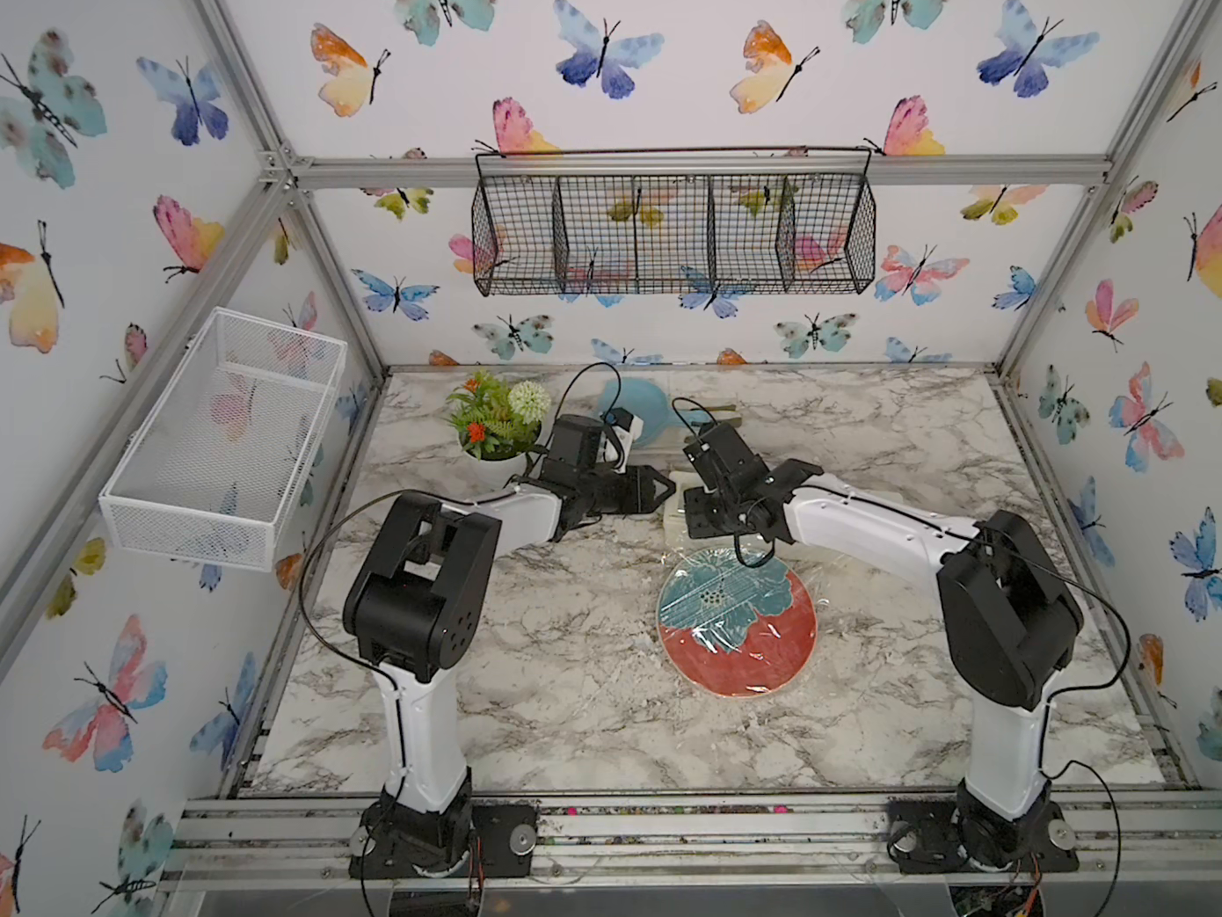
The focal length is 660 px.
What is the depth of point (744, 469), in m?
0.73
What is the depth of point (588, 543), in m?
1.00
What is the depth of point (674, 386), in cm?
120.6
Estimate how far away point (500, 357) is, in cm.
125.8
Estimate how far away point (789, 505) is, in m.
0.65
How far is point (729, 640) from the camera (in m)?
0.88
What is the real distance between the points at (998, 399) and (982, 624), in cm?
84.4
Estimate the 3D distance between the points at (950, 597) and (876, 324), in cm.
77.5
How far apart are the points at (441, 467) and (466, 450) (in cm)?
15.5
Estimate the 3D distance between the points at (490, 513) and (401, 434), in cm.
63.5
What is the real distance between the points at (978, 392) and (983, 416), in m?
0.06
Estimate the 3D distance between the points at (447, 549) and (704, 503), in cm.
36.2
